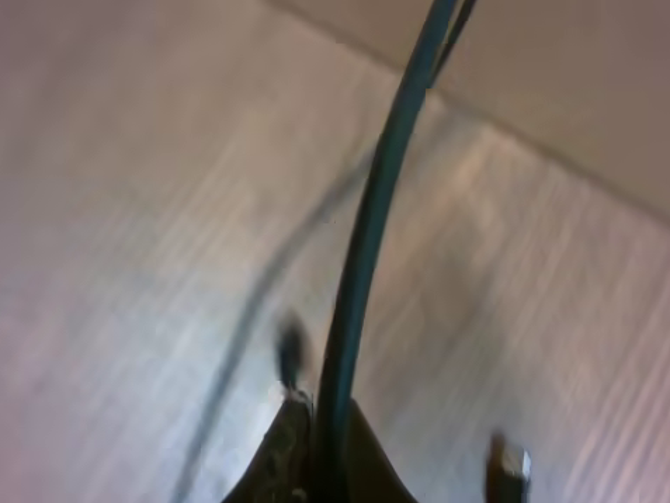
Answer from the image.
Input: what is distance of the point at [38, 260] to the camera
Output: 24.9 centimeters or so.
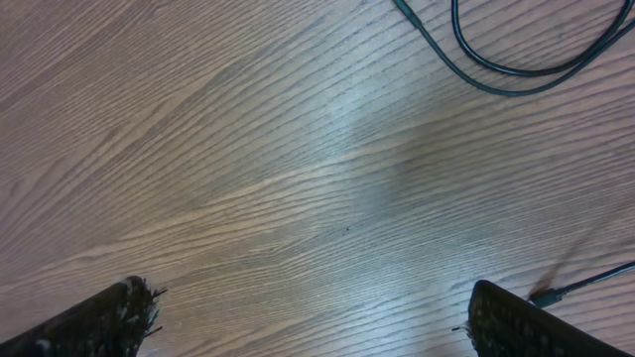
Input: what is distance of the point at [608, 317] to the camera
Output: 29.4 centimeters or so.
